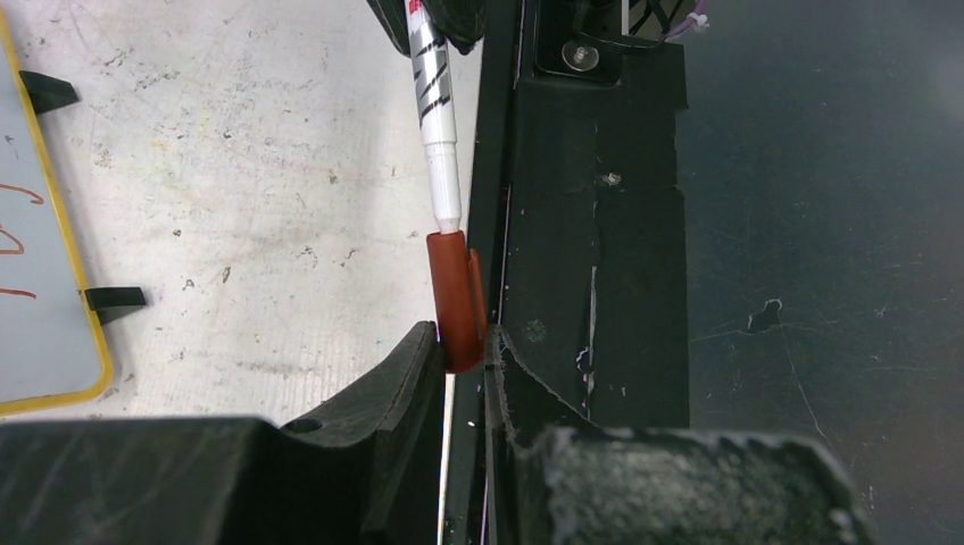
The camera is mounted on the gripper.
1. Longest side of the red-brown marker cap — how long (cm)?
3.9
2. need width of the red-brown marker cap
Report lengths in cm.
1.4
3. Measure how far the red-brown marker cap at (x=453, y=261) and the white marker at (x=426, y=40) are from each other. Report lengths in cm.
5.9
